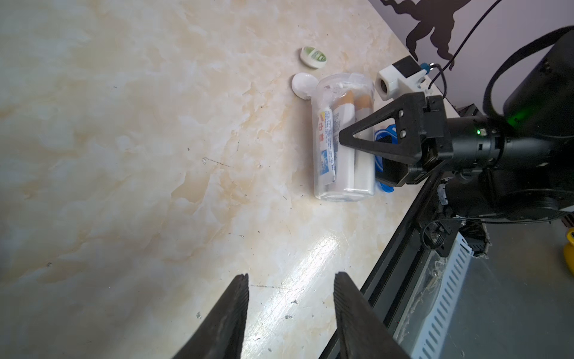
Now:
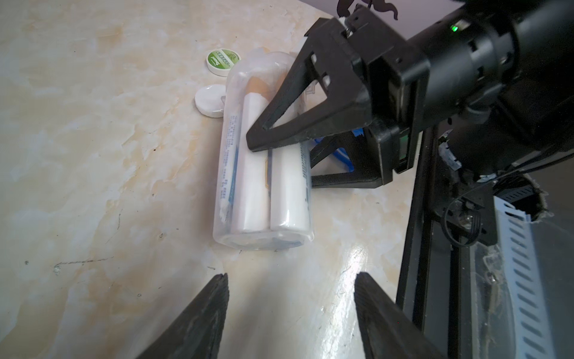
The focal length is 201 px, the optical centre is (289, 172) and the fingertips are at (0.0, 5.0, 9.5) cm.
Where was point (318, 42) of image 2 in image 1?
[408, 104]
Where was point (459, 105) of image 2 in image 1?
[457, 171]
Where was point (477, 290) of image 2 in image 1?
[424, 276]
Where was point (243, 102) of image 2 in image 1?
[338, 106]
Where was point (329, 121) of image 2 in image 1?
[394, 156]
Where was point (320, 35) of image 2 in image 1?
[411, 101]
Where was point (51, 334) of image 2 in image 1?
[202, 195]
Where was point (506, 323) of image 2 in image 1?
[432, 297]
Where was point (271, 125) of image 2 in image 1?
[356, 133]
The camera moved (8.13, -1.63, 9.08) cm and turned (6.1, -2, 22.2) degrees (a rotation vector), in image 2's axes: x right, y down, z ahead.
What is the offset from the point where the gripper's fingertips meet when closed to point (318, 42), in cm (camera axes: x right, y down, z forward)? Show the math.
Match in image 1: (408, 104)
Lens distortion: small, but non-square pixels can throw off triangulation
Depth by eye ≈ 12.7 cm
Right of the camera ≈ 1.9 cm
Down from the camera ≈ -7.7 cm
Offset = (right, down, depth) - fingertips = (1.9, -7.7, 12.7) - (0.0, 5.0, 9.5) = (1.9, -12.7, 3.2) cm
If I closed now, would that point be between the fingertips? no
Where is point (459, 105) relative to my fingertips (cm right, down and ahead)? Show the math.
Match in image 1: (457, 171)
Lens distortion: small, but non-square pixels can throw off triangulation
Depth by eye ≈ 11.9 cm
Right of the camera ≈ 10.1 cm
Down from the camera ≈ -3.7 cm
Offset = (right, down, depth) - fingertips = (10.1, -3.7, 11.9) - (0.0, 5.0, 9.5) = (10.1, -8.7, 2.4) cm
If I closed now, would that point be between the fingertips? no
